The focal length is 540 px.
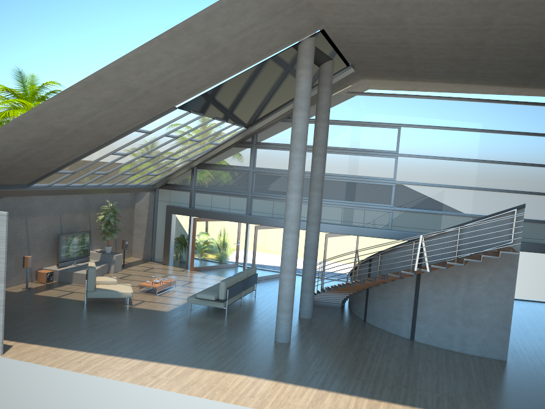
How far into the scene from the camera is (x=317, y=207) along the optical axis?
14512mm

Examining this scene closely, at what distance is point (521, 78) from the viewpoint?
50.8ft

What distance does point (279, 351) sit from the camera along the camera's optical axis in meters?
11.9

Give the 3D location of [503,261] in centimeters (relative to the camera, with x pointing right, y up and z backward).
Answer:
(527, -129, -1227)

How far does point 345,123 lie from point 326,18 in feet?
23.4

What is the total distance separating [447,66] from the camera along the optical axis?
1478cm

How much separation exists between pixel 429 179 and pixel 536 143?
3502 millimetres

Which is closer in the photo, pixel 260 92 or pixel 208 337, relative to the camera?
pixel 208 337

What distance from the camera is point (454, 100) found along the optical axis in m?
17.5

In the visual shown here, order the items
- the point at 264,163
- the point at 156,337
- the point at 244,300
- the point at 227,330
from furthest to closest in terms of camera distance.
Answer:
the point at 264,163, the point at 244,300, the point at 227,330, the point at 156,337

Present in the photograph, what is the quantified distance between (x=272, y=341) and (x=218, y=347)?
1334 millimetres

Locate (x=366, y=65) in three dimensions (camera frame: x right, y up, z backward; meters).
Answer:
(2.68, 3.97, -15.51)

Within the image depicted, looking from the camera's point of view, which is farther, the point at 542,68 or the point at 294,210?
the point at 542,68

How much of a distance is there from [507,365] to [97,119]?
34.6ft

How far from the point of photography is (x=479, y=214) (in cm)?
1753

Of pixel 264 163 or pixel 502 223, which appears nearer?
pixel 502 223

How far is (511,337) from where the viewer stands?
14373mm

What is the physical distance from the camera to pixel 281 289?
1245 centimetres

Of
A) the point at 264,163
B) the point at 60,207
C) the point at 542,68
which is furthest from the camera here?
the point at 264,163

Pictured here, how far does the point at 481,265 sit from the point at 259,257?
335 inches

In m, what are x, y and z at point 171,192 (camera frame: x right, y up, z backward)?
(-3.88, 0.45, -20.89)

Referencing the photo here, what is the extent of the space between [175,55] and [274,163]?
9.12 metres

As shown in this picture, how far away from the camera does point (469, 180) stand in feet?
57.4
